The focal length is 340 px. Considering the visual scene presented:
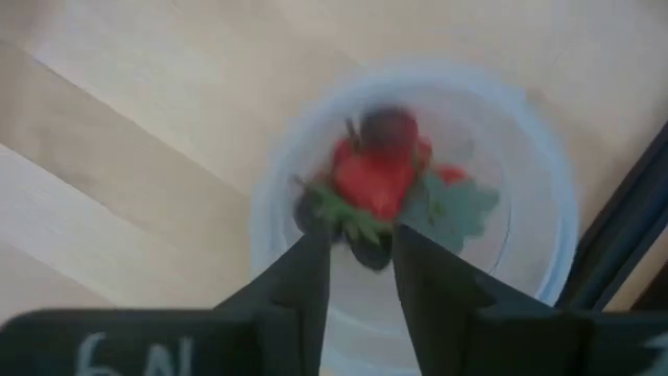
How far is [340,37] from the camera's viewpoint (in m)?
0.178

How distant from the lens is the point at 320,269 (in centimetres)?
7.8

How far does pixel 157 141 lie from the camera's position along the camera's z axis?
179 mm

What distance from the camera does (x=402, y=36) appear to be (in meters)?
0.179

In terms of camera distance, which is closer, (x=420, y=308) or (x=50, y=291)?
(x=420, y=308)

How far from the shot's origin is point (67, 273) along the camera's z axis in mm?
182

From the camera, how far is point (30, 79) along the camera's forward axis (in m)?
0.173

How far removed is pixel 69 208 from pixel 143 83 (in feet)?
0.257

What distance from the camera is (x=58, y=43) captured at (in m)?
0.172

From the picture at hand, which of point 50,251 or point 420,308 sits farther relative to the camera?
point 50,251

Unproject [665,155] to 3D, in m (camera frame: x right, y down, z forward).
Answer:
(0.183, -0.018, 0.185)

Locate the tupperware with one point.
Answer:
(543, 226)

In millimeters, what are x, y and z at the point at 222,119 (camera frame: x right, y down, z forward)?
(-59, -36, 179)

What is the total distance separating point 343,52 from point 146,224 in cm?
14.0

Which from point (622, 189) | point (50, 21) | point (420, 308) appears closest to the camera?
point (420, 308)

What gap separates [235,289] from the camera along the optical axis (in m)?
0.187

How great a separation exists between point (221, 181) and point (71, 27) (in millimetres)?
109

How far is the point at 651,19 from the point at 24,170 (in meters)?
0.346
